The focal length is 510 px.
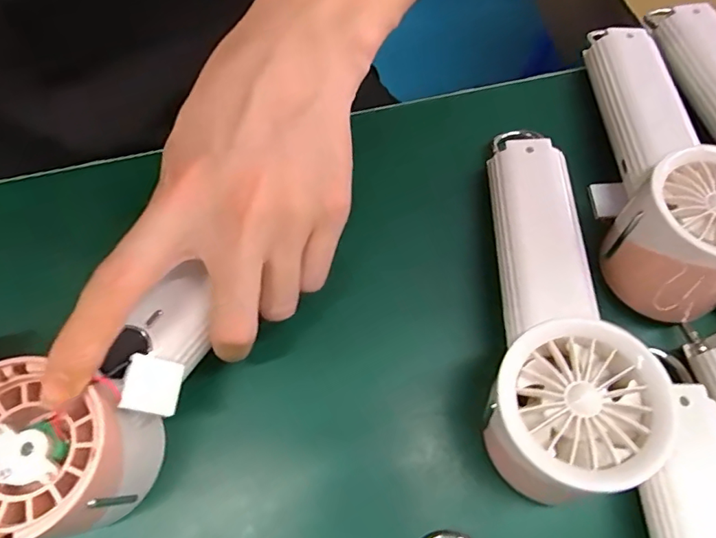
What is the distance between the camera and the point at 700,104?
271 mm

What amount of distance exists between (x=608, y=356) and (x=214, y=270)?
0.158 metres

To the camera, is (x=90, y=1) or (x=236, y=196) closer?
(x=236, y=196)

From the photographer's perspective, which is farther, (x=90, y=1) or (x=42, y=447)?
(x=90, y=1)

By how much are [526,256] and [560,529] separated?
132 millimetres

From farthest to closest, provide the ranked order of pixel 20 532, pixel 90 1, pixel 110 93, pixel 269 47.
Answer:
pixel 110 93
pixel 90 1
pixel 269 47
pixel 20 532

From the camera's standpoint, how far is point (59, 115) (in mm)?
276

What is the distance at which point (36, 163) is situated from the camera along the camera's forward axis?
12.14 inches

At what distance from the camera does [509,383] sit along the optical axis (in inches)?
7.39

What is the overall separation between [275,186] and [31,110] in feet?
0.542

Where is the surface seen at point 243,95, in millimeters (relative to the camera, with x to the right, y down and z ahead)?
(-44, -67, 197)

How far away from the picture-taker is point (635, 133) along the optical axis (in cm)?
24.8

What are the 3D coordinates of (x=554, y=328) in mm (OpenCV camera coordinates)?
(77, 23, 194)

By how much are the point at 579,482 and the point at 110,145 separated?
10.97 inches

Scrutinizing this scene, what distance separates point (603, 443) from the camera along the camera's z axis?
0.177 m

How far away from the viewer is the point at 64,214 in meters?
0.280

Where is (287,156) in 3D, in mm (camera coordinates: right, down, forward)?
(-28, -45, 203)

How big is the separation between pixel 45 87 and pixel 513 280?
252 millimetres

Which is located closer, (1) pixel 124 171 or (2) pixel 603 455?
(2) pixel 603 455

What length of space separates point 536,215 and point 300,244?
11.2cm

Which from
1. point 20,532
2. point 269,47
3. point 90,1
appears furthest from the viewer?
point 90,1

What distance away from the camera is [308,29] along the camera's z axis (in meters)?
0.208

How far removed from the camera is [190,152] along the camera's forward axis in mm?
195
